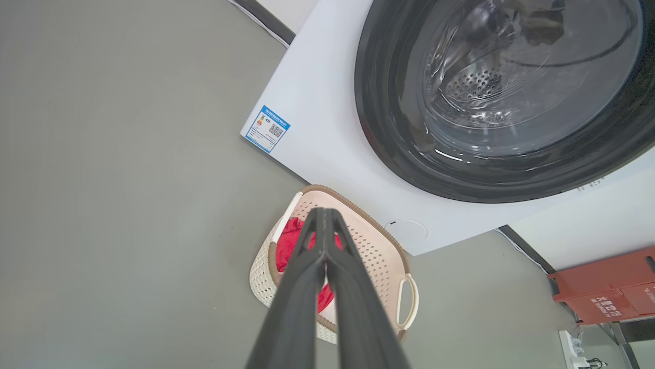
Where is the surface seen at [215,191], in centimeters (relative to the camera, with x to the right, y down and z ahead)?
(-23.8, 1.5, 54.4)

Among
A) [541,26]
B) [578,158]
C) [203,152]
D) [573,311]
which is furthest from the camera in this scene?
[573,311]

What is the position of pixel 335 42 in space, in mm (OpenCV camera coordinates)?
(12, -233, 412)

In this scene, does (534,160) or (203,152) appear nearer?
(534,160)

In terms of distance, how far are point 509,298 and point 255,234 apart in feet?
3.51

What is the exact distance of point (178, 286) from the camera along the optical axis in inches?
16.90

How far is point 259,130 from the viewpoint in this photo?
0.59 m

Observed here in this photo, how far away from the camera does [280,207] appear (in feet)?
2.01

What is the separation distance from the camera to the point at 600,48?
1.127 ft

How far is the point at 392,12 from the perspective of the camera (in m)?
0.34

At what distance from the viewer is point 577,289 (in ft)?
4.19

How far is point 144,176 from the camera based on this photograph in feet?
1.57

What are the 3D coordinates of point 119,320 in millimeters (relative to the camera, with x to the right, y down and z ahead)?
(-304, 199, 366)

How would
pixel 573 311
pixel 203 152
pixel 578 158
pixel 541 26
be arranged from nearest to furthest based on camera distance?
pixel 541 26, pixel 578 158, pixel 203 152, pixel 573 311

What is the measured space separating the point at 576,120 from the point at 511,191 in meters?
0.16

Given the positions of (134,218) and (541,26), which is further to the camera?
(134,218)

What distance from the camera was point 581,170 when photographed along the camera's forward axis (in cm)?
43.9

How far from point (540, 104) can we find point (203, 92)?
0.73 m

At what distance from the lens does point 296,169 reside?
651mm

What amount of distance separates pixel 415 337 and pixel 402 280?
0.24 m

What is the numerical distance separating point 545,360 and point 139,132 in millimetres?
1554

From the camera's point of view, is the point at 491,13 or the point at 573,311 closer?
the point at 491,13

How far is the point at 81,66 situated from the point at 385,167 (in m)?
0.67
